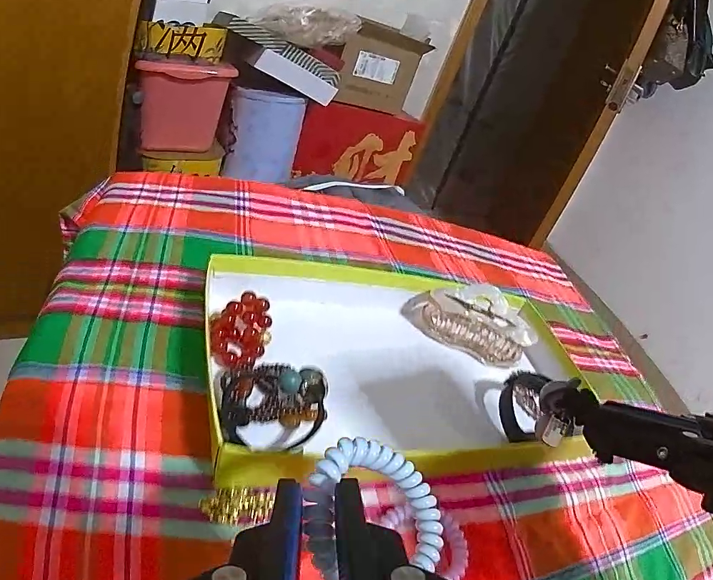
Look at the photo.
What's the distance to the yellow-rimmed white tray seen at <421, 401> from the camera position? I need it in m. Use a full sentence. The distance between the lens and the yellow-rimmed white tray seen at <421, 401> is 0.272 m.
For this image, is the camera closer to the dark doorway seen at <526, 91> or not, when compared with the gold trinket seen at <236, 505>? No
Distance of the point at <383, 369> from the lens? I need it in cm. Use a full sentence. The point at <383, 369> has a depth from the camera of 28.5 cm.
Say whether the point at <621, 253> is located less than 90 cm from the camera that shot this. No
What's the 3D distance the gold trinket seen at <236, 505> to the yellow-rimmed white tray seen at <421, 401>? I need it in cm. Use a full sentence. distance from the gold trinket seen at <236, 505> to the yellow-rimmed white tray seen at <421, 401> is roughly 13.9 cm
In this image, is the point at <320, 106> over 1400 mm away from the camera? No
